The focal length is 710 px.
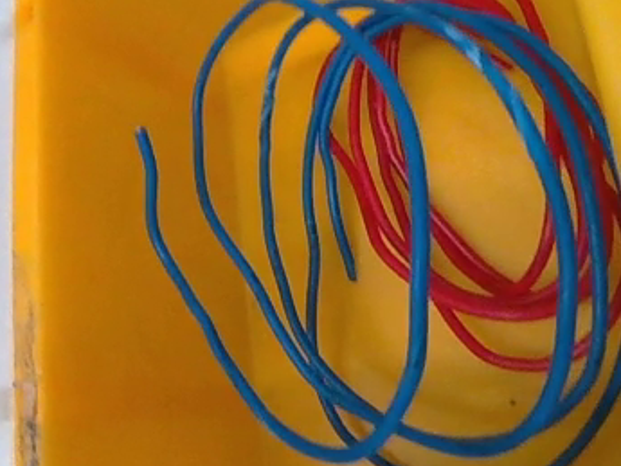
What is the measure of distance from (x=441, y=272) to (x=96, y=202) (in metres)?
0.08

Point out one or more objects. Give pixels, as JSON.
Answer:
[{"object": "red cable", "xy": [481, 277]}, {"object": "blue cable", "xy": [418, 331]}]

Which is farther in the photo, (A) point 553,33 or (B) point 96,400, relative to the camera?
(A) point 553,33

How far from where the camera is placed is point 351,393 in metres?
0.17

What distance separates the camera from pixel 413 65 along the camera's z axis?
0.630ft

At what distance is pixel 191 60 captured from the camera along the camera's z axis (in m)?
0.20

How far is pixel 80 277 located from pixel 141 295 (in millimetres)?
18

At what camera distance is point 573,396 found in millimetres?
142

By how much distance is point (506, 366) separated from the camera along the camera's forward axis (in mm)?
163

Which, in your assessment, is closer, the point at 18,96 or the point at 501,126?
the point at 18,96

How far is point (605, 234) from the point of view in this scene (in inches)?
5.65

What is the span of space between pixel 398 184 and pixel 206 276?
0.05 m

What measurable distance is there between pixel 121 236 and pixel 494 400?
0.302 feet

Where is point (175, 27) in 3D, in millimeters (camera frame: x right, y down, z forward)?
(-38, -58, 197)

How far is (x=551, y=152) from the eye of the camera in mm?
157

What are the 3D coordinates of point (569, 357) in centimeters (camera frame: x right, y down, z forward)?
(4.7, 2.3, 13.6)

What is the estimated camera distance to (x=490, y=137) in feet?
0.58

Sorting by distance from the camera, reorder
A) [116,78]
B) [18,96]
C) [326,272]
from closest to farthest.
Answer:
1. [18,96]
2. [116,78]
3. [326,272]
